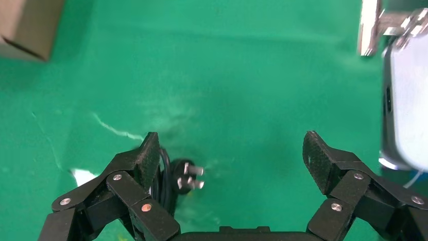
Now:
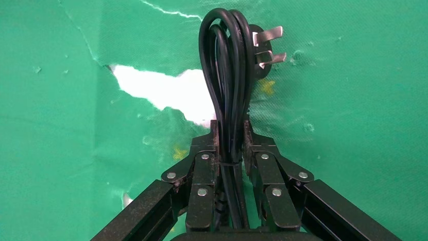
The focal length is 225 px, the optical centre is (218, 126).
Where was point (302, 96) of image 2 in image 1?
[211, 197]
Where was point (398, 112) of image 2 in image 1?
[273, 209]
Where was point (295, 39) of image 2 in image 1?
[206, 158]
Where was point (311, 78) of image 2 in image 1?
[217, 185]
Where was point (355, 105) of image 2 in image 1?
[246, 204]
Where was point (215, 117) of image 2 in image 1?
hidden
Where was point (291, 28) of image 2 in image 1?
[203, 150]
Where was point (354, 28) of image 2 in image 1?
[242, 153]
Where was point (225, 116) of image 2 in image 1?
hidden
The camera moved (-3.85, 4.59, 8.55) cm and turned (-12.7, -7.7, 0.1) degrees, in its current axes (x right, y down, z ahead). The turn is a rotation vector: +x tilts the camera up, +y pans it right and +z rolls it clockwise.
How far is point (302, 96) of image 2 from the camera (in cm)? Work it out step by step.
Same point in image 1: (211, 197)
Lens distortion: small
With the camera's turn undone = (211, 197) rotated by (12.7, 7.7, -0.1) degrees = (241, 145)
Parallax in x = 241 − 302 = -61 px
Pixels from centre = 241 − 218 = 23 px
Depth = (focal length × move right − pixels from centre × move ahead) / parallax = (225 × (-3.85) − 23 × 8.55) / (-61) = (-866.25 − 196.65) / (-61) = -1062.9 / (-61) = 17.4 cm
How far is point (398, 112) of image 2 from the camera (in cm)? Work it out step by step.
Same point in image 1: (273, 209)
Lens distortion: small
With the camera's turn undone = (273, 209) rotated by (12.7, 7.7, -0.1) degrees = (302, 158)
Parallax in x = 302 − 398 = -96 px
Pixels from centre = 302 − 218 = 84 px
Depth = (focal length × move right − pixels from centre × move ahead) / parallax = (225 × (-3.85) − 84 × 8.55) / (-96) = (-866.25 − 718.2) / (-96) = -1584.45 / (-96) = 16.5 cm
